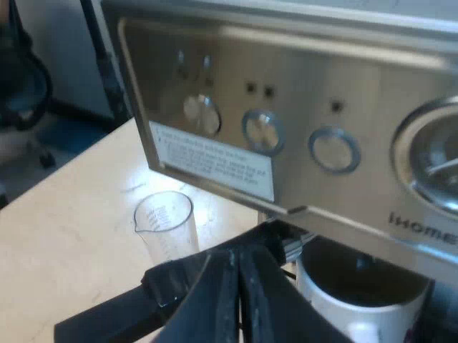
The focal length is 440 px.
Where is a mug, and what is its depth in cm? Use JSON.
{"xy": [358, 308], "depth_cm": 25.1}
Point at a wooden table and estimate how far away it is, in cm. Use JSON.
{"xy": [64, 236], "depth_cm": 53.4}
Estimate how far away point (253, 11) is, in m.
0.150
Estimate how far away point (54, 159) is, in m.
1.989
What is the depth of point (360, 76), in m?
0.140
